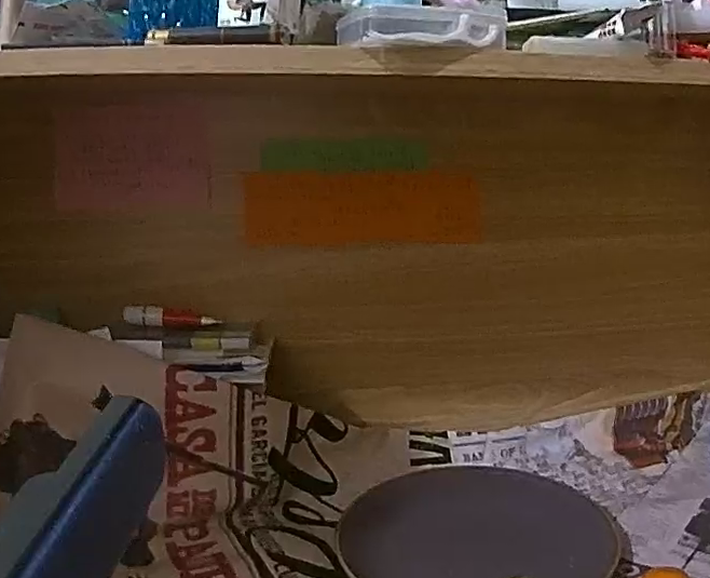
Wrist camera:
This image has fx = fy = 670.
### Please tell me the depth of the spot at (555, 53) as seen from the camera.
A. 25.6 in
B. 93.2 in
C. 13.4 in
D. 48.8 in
C.

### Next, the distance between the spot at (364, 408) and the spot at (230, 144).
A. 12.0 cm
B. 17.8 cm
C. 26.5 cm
C.

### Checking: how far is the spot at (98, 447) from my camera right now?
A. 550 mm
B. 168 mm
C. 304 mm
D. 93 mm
D.

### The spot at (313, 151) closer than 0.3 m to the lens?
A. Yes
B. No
B.

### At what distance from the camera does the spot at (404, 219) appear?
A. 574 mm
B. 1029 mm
A.

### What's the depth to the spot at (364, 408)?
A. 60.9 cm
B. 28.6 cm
A.

